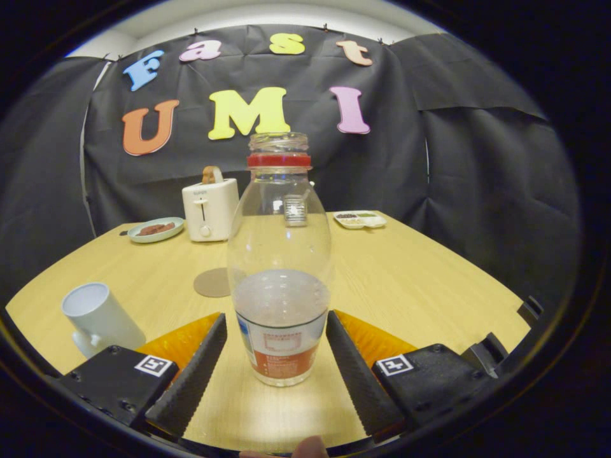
For the toaster at (209,207) and the bottle at (279,268), whose distance to the camera is larger?
=> the toaster
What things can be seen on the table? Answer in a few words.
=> Bottle, mug, toaster, coaster, plate and food tray
What's the depth of the coaster at (212,282) in this frame?
=> roughly 0.312 meters
Report the depth value at the point at (220,157).
=> roughly 0.765 meters
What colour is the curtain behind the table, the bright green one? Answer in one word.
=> Black
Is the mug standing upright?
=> No, the mug is tipped over on its side.
What depth does the camera see the tabletop at (410,280) at?
=> roughly 0.320 meters
